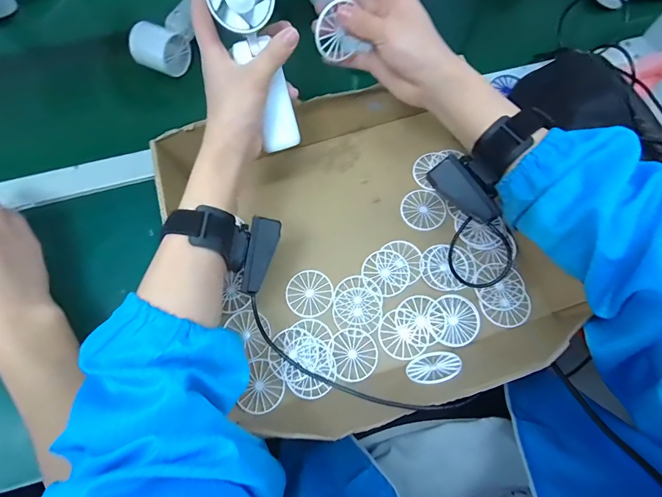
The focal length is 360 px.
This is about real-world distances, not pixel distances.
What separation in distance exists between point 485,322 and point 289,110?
0.292 meters

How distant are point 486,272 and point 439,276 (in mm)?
50

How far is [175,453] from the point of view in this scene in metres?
0.206

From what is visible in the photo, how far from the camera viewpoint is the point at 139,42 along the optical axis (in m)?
0.473

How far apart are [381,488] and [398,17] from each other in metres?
0.416

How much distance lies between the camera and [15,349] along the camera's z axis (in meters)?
0.303

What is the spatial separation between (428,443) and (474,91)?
38.2cm

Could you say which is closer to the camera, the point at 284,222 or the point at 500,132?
the point at 500,132

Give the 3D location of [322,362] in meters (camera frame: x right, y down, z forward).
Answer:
(-0.008, 0.113, 0.357)

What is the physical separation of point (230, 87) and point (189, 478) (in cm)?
28.9

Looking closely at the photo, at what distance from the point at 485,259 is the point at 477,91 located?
0.174 m

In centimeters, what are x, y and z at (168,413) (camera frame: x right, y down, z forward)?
(-9.6, 9.8, 21.4)

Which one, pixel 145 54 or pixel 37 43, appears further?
pixel 37 43

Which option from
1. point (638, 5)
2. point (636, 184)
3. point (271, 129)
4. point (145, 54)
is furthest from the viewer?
point (638, 5)

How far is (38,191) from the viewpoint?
0.436 metres

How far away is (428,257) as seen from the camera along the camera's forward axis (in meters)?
0.394

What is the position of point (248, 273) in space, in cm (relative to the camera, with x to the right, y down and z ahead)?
(-7.2, 2.2, 31.5)

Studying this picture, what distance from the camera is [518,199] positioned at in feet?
0.973

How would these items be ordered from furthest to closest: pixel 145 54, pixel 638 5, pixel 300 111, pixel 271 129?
1. pixel 638 5
2. pixel 145 54
3. pixel 300 111
4. pixel 271 129

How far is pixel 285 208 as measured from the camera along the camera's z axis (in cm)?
41.9

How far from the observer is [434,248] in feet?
1.298

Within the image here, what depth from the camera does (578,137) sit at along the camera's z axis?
0.277 metres
